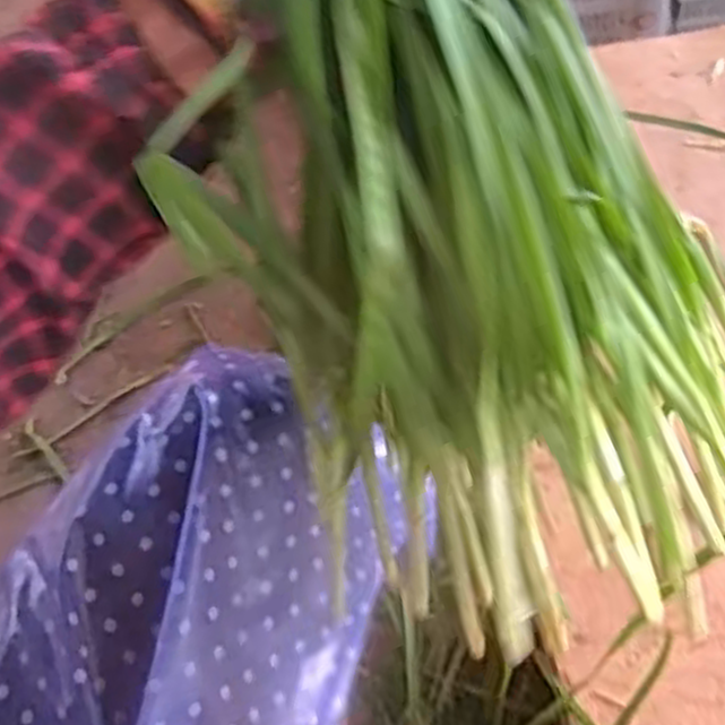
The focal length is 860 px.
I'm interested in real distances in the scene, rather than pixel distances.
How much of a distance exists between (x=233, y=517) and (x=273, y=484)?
23 mm

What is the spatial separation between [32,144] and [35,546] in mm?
222

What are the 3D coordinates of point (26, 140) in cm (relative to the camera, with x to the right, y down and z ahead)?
(-10.7, -7.2, 27.1)

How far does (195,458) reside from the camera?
0.411 m

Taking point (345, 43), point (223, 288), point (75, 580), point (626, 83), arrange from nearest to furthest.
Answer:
point (345, 43) < point (75, 580) < point (626, 83) < point (223, 288)

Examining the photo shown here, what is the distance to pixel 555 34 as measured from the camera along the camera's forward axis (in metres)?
0.264

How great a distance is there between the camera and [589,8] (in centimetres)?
104.9

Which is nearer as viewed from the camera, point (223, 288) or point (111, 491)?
point (111, 491)

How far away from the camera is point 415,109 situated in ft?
0.804

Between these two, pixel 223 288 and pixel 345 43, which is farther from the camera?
pixel 223 288

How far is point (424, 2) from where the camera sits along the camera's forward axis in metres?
0.241

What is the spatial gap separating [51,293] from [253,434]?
150mm

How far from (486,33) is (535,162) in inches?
1.65

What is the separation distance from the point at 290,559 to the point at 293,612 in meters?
0.024

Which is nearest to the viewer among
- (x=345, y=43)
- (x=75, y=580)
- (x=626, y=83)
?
(x=345, y=43)

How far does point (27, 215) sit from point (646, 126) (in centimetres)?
60.2

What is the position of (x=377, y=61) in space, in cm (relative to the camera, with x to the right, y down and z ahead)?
(0.4, -9.0, 24.4)

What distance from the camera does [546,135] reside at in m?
0.256

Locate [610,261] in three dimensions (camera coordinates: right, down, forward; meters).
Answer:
(0.080, -0.034, 0.273)

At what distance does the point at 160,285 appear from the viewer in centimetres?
103.8

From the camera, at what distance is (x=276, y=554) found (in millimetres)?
430

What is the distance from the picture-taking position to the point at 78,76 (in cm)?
25.4

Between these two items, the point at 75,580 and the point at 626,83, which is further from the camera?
the point at 626,83
